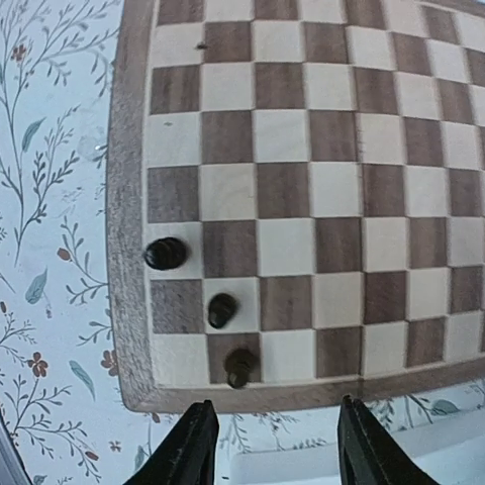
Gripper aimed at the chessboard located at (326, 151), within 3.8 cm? no
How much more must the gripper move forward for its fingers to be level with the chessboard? 12.5 cm
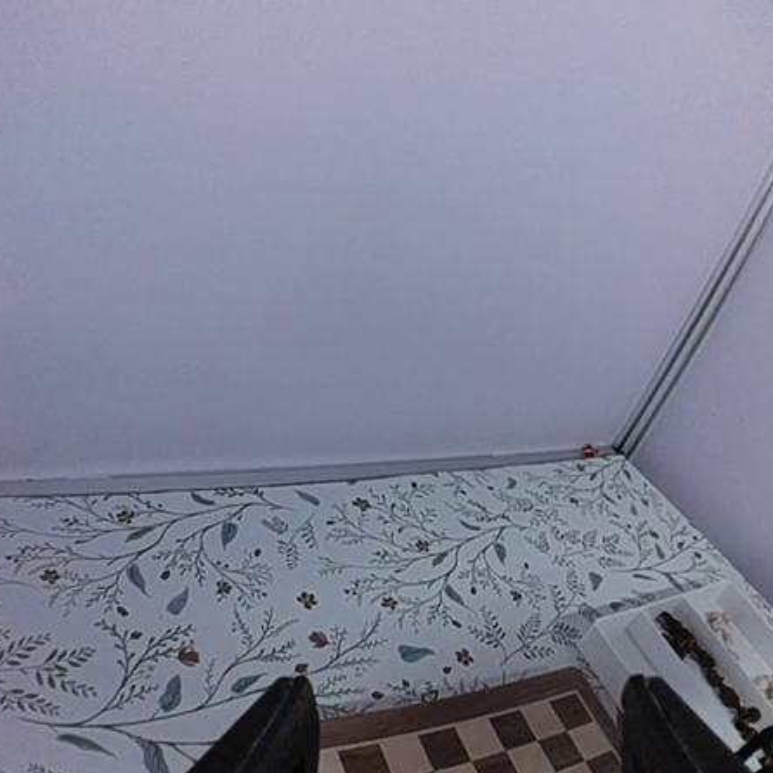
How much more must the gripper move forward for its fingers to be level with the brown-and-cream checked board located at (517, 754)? 17.5 cm
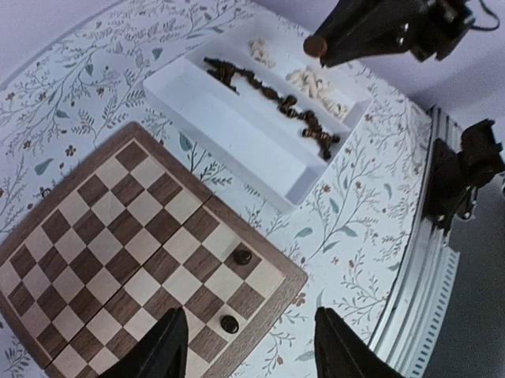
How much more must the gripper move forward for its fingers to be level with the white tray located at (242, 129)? 30.3 cm
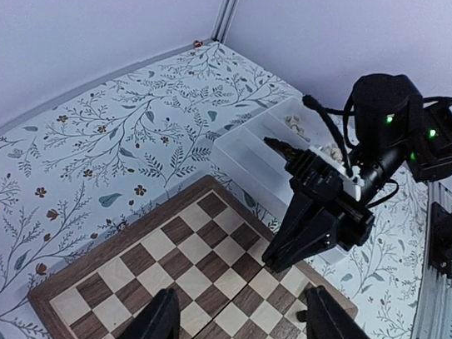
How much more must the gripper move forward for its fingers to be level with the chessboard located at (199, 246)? 18.5 cm
